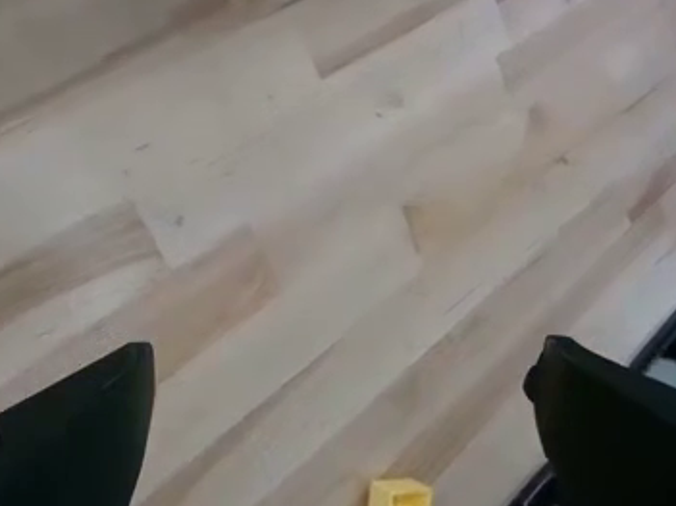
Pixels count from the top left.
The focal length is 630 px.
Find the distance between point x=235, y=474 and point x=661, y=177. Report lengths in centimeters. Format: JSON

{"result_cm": 43.0}

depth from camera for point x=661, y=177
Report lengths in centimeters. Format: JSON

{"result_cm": 54.4}

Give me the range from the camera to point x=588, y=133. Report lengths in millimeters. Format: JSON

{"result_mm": 486}

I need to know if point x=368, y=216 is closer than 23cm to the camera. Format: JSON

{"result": false}

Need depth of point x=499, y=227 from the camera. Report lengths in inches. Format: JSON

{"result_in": 17.1}

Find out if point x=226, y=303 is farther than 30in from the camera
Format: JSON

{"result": false}

